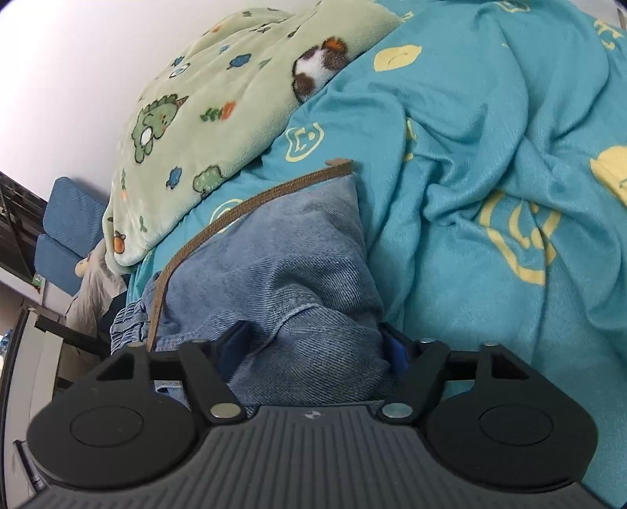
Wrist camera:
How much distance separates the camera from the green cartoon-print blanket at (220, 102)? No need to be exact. Approx. 48 cm.
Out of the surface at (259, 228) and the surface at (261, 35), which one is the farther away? The surface at (261, 35).
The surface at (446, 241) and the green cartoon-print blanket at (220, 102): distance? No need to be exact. Approx. 50 cm.
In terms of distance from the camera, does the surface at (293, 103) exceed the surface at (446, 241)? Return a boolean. True
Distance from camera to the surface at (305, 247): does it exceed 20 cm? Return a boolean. False
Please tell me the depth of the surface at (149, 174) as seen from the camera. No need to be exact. Approx. 57 cm.
